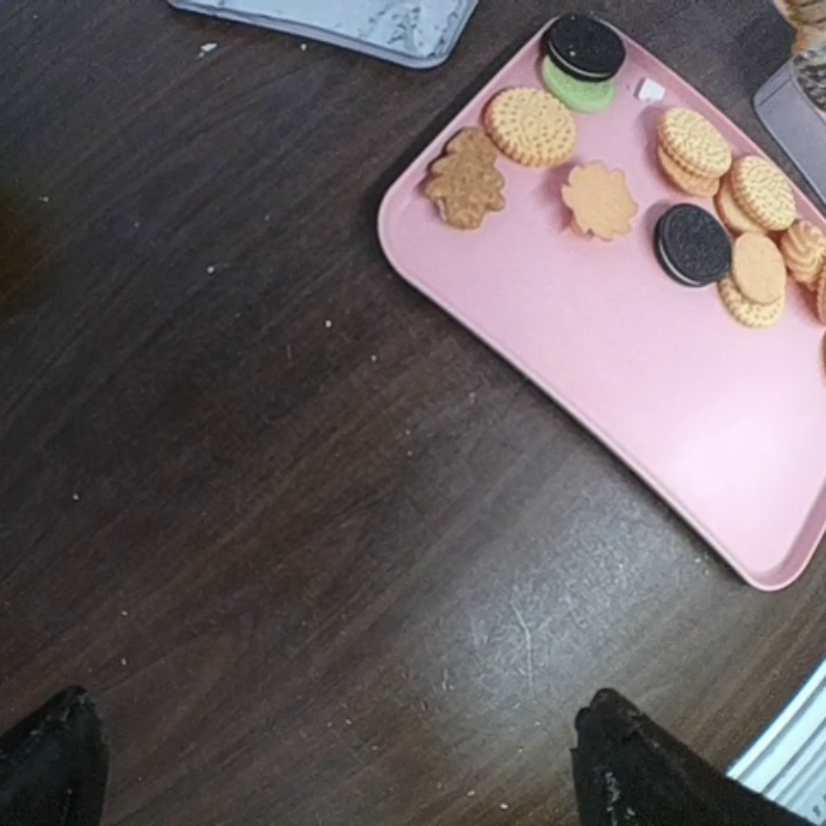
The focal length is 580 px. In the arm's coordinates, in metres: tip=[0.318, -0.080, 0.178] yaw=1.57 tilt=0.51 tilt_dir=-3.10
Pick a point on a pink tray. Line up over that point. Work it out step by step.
Pink tray: at (721, 412)
Spot straight below the gripper: (348, 574)
Offset right in the image ≈ 0.200 m
Offset up in the image ≈ 0.077 m
Image right, in the arm's axes = (cos(yaw), sin(yaw)) = (cos(1.57), sin(1.57)) = (0.001, 1.000)
Image up, in the arm's axes = (-sin(yaw), cos(yaw)) = (-1.000, 0.001)
Move = offset right × image right + offset up × image up = 0.200 × (0.001, 1.000) + 0.077 × (-1.000, 0.001) = (-0.077, 0.200) m
Target = tip + move = (0.318, -0.080) + (-0.077, 0.200) = (0.241, 0.120) m
Length of the move = √((-0.077)² + 0.200²) = 0.214 m
Lined up before moving (within 0.02 m)? 0.214 ≥ 0.02, so no
